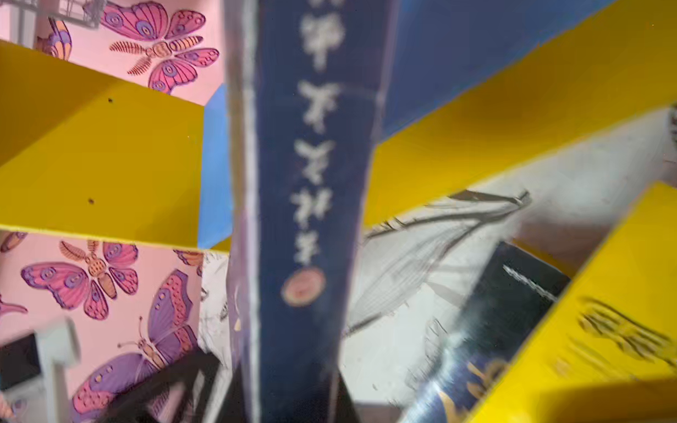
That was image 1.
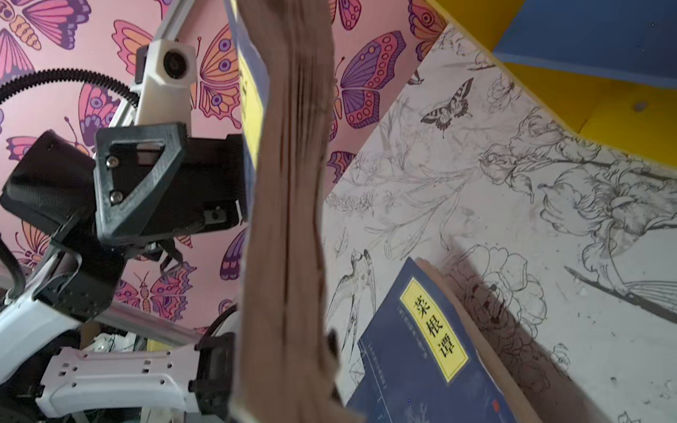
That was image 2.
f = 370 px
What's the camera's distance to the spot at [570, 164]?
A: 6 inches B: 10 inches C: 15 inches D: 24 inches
C
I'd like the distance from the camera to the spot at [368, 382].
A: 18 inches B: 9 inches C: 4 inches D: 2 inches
A
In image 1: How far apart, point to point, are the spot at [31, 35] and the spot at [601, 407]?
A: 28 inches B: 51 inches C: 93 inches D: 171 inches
A
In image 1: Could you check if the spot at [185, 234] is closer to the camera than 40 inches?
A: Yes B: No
A
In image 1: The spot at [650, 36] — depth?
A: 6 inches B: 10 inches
B
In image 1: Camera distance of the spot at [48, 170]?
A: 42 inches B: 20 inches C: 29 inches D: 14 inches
D
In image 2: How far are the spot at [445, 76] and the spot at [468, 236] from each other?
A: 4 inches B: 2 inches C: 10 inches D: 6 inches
C
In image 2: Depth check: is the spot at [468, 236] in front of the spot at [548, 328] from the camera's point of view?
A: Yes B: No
B
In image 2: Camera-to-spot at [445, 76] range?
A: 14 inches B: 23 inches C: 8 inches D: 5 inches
B
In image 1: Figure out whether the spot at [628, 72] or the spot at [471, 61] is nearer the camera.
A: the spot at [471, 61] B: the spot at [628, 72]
A
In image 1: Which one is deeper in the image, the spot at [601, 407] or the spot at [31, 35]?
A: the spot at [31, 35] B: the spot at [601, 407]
A
